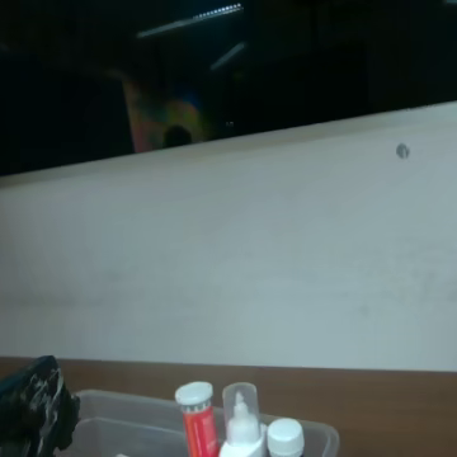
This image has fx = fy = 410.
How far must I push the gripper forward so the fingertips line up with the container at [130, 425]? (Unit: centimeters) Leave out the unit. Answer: 25.5
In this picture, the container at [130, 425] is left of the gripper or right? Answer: left
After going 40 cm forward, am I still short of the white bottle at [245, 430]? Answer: Nope.
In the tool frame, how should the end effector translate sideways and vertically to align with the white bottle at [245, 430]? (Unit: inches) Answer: 0.5 to the left, 9.2 down
